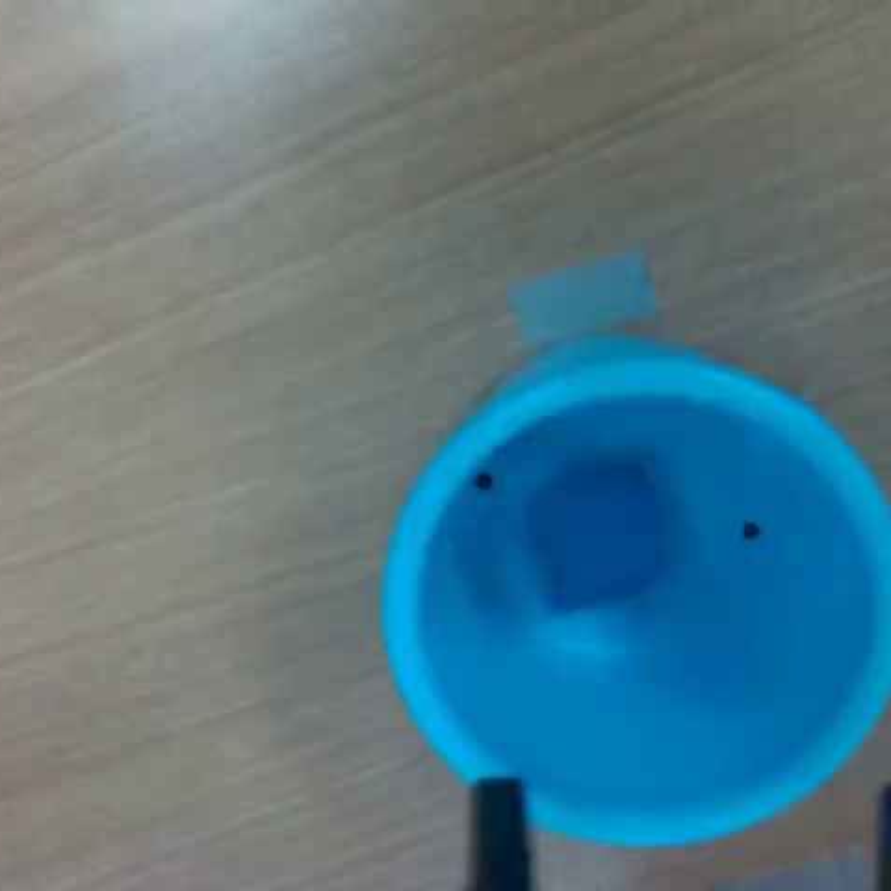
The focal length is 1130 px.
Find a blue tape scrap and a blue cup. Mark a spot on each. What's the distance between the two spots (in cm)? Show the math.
Blue tape scrap: at (578, 301), depth ≈ 27.4 cm
Blue cup: at (648, 594), depth ≈ 28.8 cm
Gap across the image ≈ 7.5 cm
Depth gap = 28.8 − 27.4 = 1.4 cm
Distance = √(gap across the image² + depth gap²) = √(7.5² + 1.4²) = 7.6 cm
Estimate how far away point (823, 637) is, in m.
0.238
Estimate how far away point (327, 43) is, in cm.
26.0
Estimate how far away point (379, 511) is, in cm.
29.2
